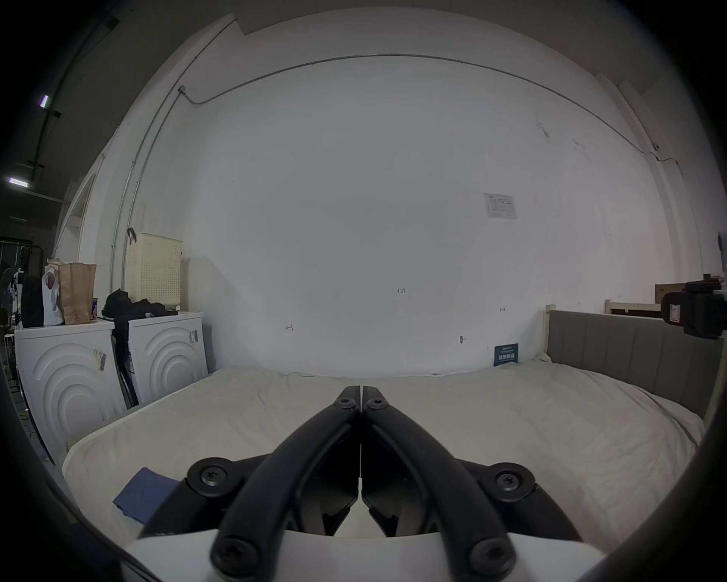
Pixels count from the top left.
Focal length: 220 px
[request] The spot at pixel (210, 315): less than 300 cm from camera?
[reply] Yes
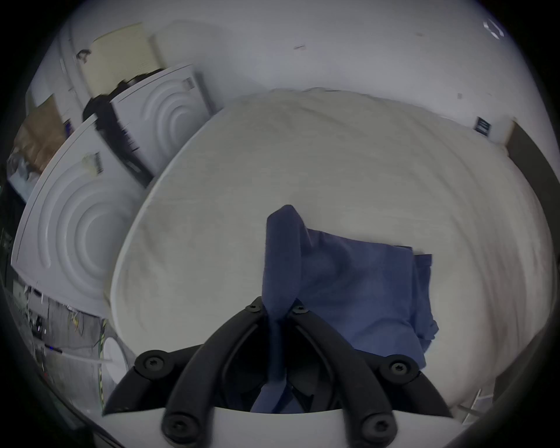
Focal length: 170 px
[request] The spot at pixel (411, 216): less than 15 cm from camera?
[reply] No
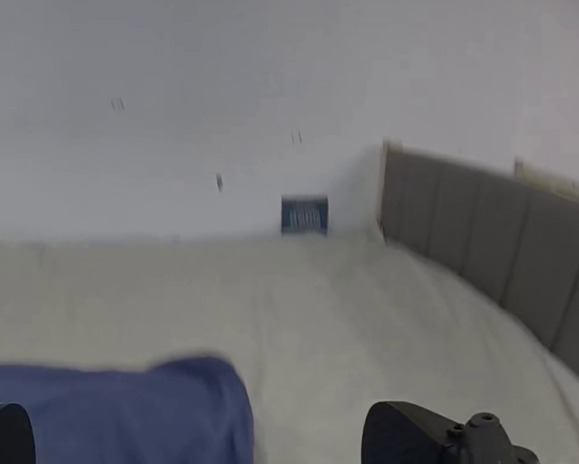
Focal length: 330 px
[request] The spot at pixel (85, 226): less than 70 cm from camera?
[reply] No
